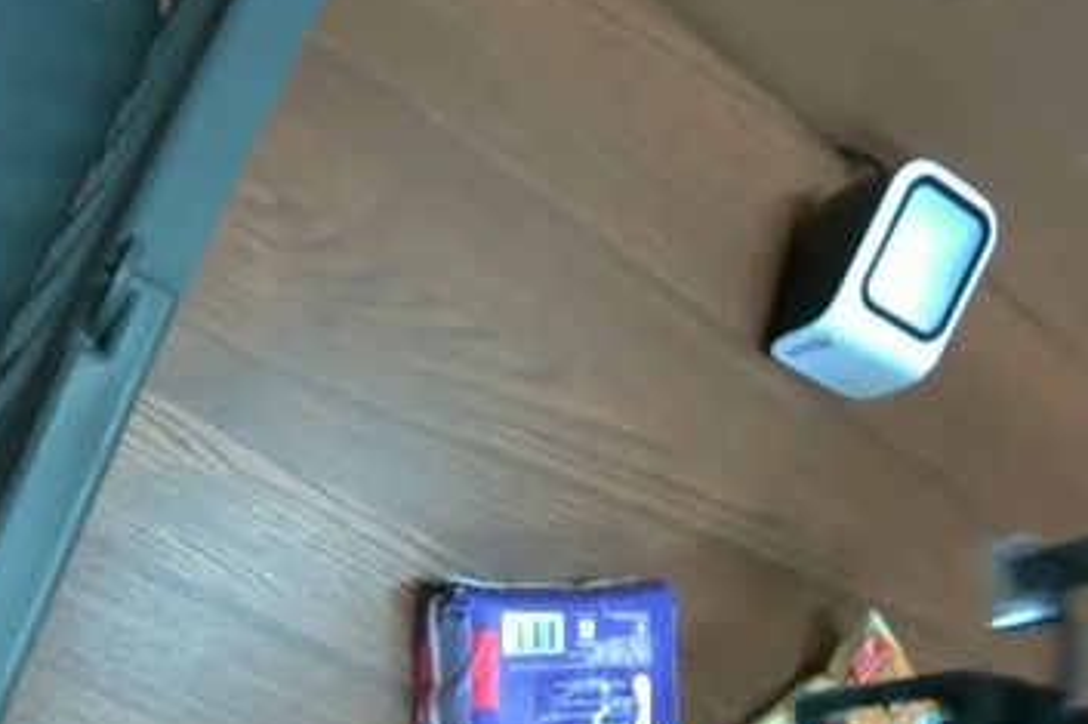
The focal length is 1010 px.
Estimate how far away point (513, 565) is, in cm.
54.4
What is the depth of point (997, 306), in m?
0.728
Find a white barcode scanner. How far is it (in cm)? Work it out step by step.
Pixel: (898, 241)
Edges: (823, 382), (933, 162)
Apparent span = √((933 - 823)² + (382 - 162)²) = 246 px
True span ≈ 14.0 cm
Distance = focal length · true span / apparent span = 1010 · 14.0 / 246 = 57.5 cm
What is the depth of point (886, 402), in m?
0.673
